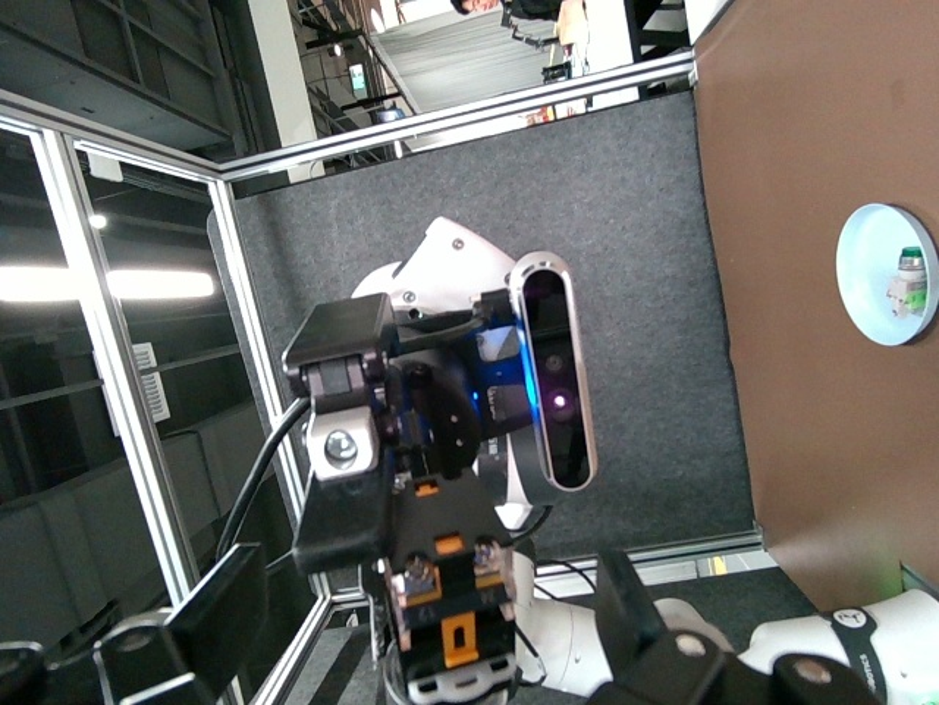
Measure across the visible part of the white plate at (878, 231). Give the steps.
Real size ≈ 17.8 cm
Opposite edges: (887, 206), (887, 344)
Size in the image = 344 - 206 = 138 px
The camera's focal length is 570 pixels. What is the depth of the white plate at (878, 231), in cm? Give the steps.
Depth = focal length · real size / size in the image = 570 · 17.8 / 138 = 73.5 cm
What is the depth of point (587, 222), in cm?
144.5
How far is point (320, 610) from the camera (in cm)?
154.8
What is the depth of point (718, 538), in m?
1.458
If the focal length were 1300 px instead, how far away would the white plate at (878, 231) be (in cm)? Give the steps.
Depth = focal length · real size / size in the image = 1300 · 17.8 / 138 = 167.7 cm
